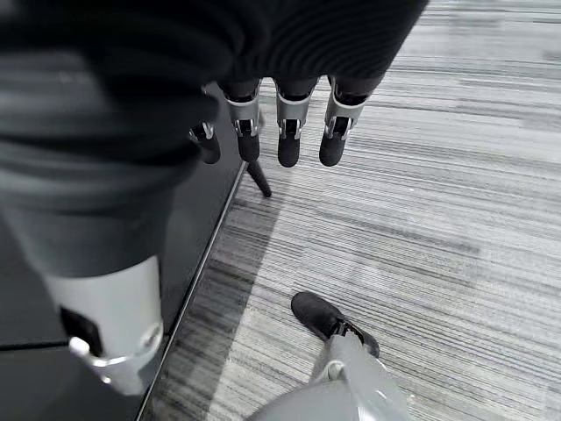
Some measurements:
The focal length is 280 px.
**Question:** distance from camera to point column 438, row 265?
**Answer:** Roughly 55.2 cm.

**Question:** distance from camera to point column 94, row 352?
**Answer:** Roughly 8.1 cm.

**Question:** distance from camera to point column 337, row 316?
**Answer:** Roughly 54.2 cm.

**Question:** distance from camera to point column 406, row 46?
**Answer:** Roughly 76.3 cm.

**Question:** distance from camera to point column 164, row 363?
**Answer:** Roughly 40.5 cm.

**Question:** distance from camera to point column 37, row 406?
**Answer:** Roughly 24.5 cm.

